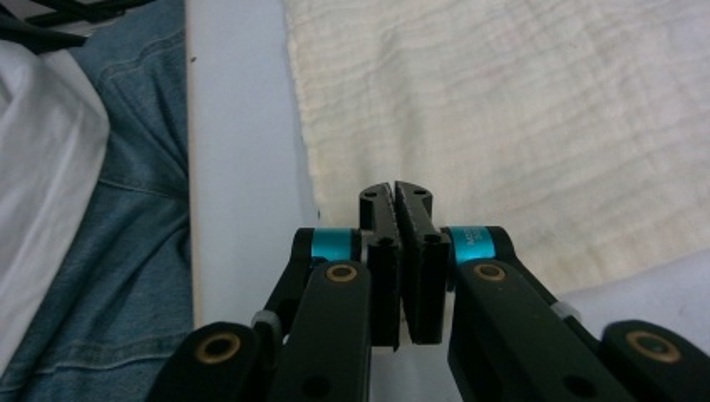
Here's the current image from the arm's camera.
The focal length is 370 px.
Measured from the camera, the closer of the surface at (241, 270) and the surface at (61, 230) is the surface at (241, 270).
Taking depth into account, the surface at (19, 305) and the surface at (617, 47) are 31cm apart.
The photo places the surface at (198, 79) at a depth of 17cm.
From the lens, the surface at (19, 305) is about 19cm away.
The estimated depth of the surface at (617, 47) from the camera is 14cm.
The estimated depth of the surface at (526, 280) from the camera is 7cm.
